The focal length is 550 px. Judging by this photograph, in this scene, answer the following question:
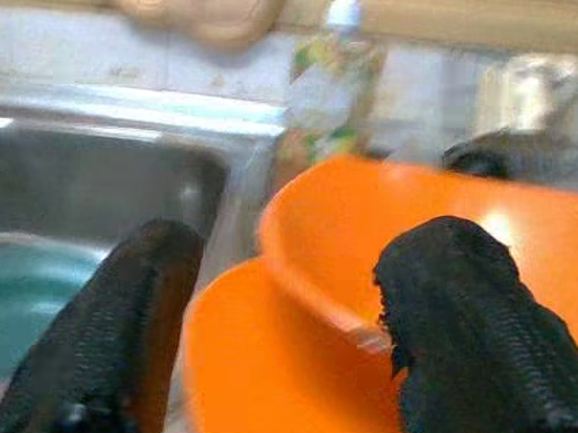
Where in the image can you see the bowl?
(520, 249)

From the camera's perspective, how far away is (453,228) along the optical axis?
0.09 meters

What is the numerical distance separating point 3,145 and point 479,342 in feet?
1.88

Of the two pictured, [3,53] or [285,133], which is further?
[3,53]

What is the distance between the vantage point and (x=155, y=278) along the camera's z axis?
0.258ft

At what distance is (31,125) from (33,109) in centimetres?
5.1

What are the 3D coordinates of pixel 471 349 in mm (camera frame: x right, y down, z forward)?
(23, 16, 71)

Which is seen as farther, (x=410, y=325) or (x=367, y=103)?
(x=367, y=103)

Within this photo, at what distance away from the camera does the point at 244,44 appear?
57.7 cm

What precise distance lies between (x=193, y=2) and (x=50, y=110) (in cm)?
19.7

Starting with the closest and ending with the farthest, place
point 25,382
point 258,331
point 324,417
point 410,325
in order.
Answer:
point 25,382, point 410,325, point 324,417, point 258,331

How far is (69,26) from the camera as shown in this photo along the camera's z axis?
1.942 ft

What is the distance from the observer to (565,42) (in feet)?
1.92

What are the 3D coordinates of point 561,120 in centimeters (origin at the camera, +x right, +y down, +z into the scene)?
(22.6, -8.1, 46.9)

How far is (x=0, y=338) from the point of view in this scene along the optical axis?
398 mm

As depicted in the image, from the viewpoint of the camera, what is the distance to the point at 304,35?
585 millimetres

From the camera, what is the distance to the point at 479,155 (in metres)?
0.39

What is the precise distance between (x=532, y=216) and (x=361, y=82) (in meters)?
0.21
